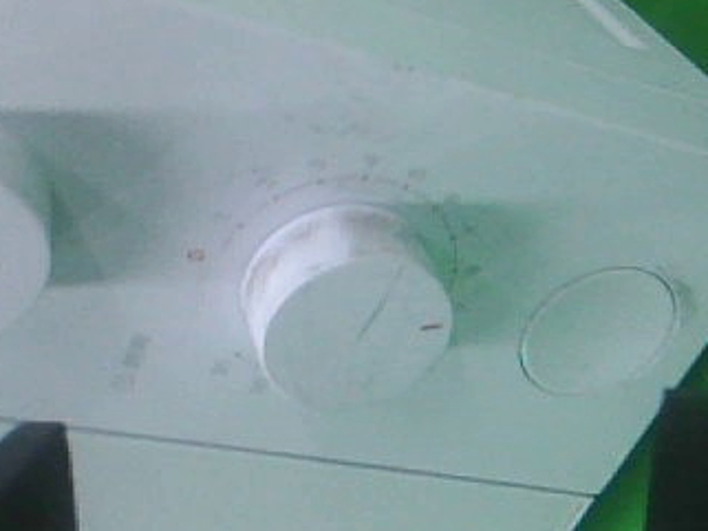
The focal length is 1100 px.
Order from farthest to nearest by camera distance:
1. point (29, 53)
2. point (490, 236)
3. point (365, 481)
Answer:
point (365, 481), point (490, 236), point (29, 53)

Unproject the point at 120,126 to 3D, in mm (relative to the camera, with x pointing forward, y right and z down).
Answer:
(183, -39, -23)

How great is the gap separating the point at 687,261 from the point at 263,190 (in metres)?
0.092

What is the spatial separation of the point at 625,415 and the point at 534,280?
51 millimetres

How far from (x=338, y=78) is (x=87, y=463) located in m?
0.099

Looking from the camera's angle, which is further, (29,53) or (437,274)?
(437,274)

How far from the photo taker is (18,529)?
0.104 meters

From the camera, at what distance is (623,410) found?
0.254m

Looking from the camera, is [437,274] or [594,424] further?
[594,424]

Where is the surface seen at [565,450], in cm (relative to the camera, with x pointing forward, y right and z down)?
(25.8, 4.9, 4.2)

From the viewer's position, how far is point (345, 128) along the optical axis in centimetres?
19.2

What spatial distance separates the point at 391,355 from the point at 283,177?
0.129 feet

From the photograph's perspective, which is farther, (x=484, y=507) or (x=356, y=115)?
(x=484, y=507)

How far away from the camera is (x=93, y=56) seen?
0.174 m

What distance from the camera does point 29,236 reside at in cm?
17.2

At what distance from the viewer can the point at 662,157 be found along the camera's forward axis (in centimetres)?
21.5

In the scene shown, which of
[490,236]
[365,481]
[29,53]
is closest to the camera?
[29,53]

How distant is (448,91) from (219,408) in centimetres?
8.2

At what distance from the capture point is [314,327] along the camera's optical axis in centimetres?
19.8

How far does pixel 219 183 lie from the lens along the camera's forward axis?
0.193m

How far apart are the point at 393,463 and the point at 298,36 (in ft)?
0.357

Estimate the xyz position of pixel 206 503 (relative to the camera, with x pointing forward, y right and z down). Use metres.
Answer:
(0.245, -0.032, 0.052)

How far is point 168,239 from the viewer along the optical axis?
0.198m
